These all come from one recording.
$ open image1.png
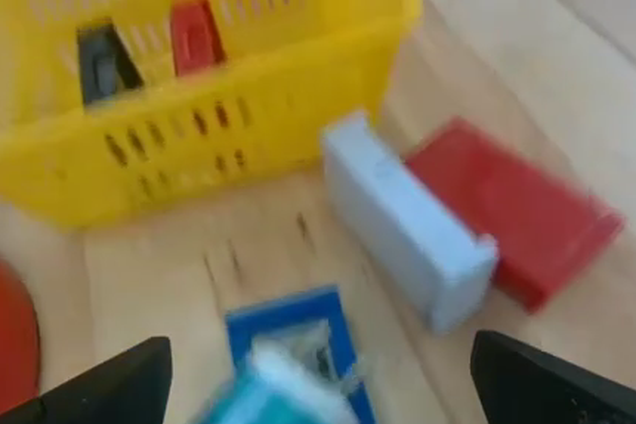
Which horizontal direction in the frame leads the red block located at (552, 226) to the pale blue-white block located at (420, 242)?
left

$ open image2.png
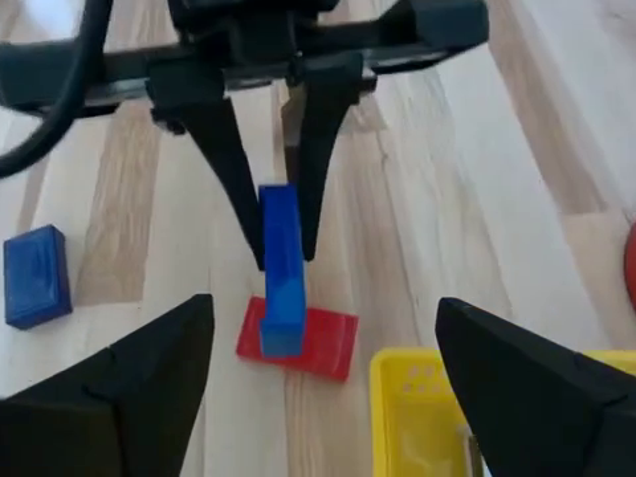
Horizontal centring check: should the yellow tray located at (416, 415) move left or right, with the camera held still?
left

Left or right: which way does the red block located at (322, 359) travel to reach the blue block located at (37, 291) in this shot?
left

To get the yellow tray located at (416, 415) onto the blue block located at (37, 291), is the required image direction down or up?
up

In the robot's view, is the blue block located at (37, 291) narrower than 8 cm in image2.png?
yes

